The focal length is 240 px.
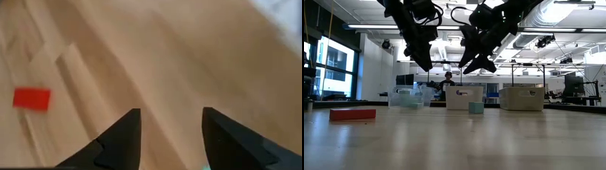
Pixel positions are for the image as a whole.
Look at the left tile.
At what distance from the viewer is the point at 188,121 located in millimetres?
234

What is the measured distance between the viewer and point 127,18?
0.954 feet

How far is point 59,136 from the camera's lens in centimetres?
31.7

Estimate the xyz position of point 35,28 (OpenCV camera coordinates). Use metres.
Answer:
(-0.186, -0.092, 0.381)

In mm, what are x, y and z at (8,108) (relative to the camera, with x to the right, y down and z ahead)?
(-227, 38, 383)

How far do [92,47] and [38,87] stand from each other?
11.1cm

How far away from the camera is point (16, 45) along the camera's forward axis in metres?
0.400

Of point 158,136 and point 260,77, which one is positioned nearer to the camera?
point 260,77

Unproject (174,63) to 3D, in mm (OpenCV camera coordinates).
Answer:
(25, -23, 251)

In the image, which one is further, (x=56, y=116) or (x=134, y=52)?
(x=56, y=116)

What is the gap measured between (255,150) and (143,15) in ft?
0.779

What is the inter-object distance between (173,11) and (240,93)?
0.114m

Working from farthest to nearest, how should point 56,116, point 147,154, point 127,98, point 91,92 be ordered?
point 56,116, point 91,92, point 127,98, point 147,154

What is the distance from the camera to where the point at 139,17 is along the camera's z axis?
0.282 meters

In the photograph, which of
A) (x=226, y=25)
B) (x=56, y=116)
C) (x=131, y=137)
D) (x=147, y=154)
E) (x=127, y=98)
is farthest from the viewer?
(x=56, y=116)

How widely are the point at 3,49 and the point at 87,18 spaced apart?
0.649ft

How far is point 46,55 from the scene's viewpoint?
35.7cm

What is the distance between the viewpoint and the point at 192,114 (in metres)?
0.233

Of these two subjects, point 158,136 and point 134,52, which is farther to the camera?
point 134,52

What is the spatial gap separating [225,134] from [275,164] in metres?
0.021

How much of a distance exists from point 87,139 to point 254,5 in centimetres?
23.4

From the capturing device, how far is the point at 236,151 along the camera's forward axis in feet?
0.235

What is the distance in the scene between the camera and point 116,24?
0.976 ft
